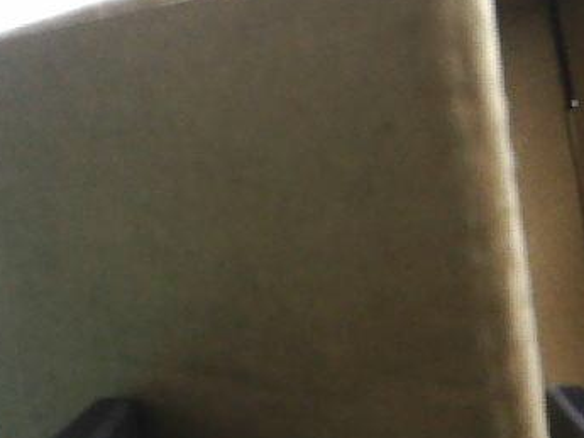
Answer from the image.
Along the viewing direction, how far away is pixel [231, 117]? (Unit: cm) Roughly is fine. roughly 9 cm
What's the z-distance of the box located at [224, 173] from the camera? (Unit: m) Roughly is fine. roughly 0.10 m
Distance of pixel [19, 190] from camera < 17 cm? yes
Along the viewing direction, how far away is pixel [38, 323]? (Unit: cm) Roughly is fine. roughly 13 cm
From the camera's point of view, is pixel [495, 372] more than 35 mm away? yes
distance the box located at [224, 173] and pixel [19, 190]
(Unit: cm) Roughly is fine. roughly 4 cm
